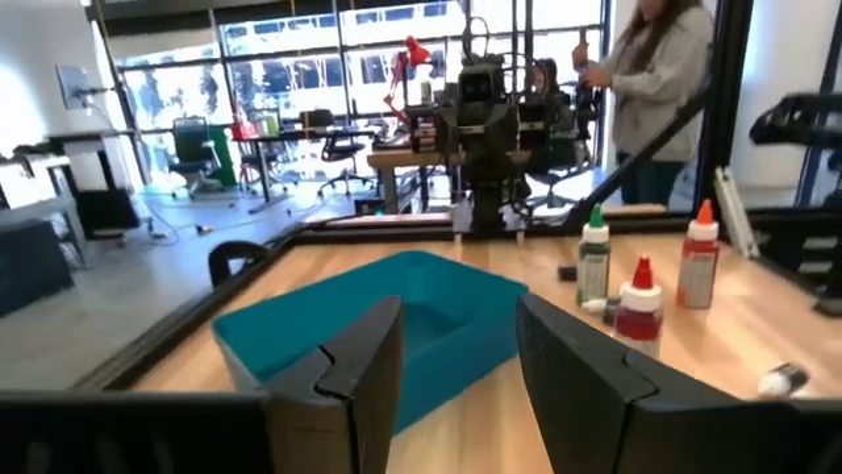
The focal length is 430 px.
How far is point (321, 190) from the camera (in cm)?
462.0
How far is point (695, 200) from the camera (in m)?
0.701
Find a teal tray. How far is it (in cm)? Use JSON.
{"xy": [461, 300], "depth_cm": 47.1}
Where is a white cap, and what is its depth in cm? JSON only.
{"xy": [595, 235], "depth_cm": 46.2}
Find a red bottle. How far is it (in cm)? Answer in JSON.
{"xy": [638, 320], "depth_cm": 32.3}
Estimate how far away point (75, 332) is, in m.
2.305
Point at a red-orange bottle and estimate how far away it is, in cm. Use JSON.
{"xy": [700, 249], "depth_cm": 45.6}
